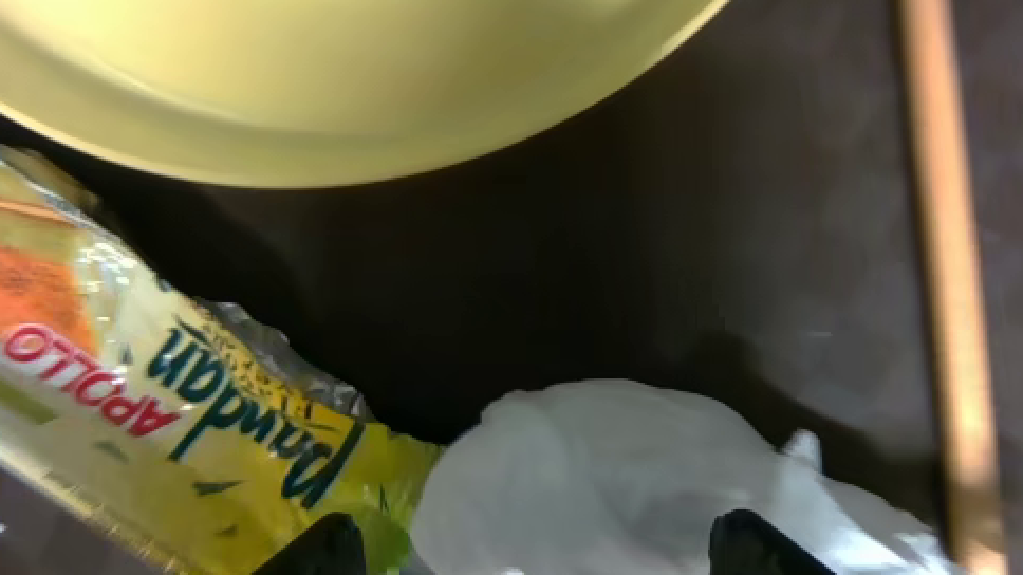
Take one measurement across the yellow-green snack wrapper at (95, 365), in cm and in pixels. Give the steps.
Actual span ≈ 3.8 cm
Opposite edges: (23, 478), (153, 275)
Span in pixels = √((153 - 23)² + (478 - 275)²) = 241 px
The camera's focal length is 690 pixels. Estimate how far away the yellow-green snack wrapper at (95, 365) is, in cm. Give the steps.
Distance = focal length · actual span / span in pixels = 690 · 3.8 / 241 = 10.9 cm
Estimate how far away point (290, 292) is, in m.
0.126
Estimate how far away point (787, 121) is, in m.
0.122
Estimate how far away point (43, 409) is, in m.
0.115
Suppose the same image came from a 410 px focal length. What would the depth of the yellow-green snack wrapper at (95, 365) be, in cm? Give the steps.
Distance = focal length · actual span / span in pixels = 410 · 3.8 / 241 = 6.5 cm
